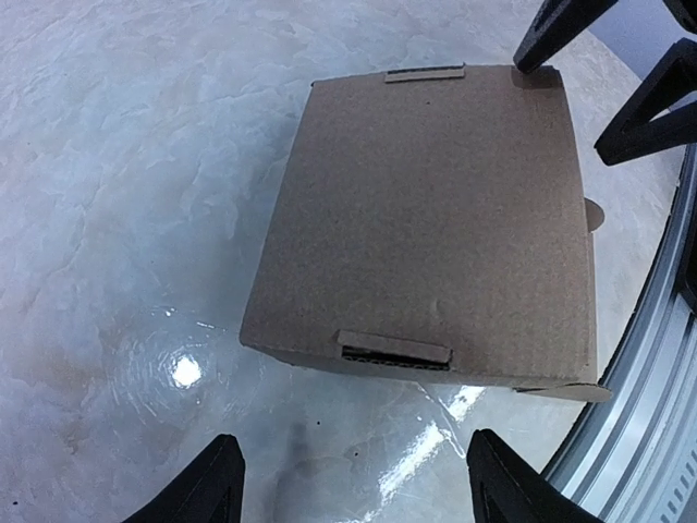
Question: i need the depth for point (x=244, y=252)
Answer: 18.2 cm

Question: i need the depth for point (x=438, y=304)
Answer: 10.0 cm

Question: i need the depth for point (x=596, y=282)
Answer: 21.1 cm

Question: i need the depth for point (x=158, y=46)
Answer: 22.0 cm

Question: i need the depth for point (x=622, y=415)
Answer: 18.4 cm

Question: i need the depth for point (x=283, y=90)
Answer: 21.9 cm

